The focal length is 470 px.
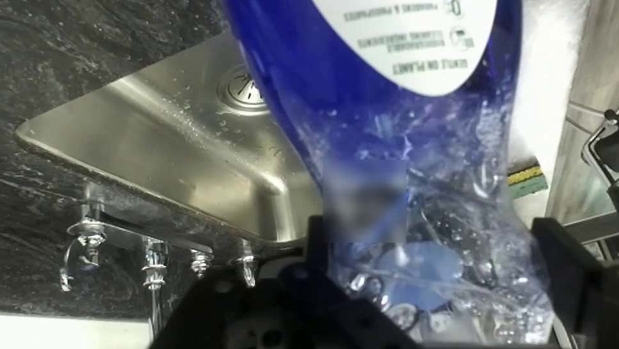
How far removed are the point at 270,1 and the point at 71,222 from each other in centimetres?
50.4

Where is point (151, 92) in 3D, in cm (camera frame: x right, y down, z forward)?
(-18.9, -9.8, 58.7)

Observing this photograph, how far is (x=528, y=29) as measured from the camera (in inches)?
15.04

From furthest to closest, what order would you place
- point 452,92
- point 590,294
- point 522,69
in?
point 522,69 > point 452,92 > point 590,294

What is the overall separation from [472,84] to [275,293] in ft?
0.29

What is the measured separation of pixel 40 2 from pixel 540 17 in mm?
353

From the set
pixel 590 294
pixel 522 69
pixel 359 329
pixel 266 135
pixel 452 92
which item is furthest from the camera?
pixel 266 135

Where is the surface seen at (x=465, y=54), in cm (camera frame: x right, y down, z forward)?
(5.0, -3.8, 14.7)

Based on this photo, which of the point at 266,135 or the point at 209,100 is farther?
the point at 266,135

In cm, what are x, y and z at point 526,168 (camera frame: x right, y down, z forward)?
(32.5, -0.9, 68.6)

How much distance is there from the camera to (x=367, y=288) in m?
0.15

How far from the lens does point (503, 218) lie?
0.15 meters

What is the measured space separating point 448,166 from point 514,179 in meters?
0.62

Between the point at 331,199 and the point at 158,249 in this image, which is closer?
the point at 331,199

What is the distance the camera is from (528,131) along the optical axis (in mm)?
567

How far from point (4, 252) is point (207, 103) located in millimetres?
283

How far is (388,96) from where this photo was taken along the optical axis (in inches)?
5.77

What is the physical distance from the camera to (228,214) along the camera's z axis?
2.381 feet

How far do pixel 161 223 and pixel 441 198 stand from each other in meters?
0.53

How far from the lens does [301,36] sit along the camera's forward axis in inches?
5.90

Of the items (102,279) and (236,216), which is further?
(236,216)

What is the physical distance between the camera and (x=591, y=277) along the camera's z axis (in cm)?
12.2

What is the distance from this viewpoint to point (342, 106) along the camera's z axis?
0.15 m
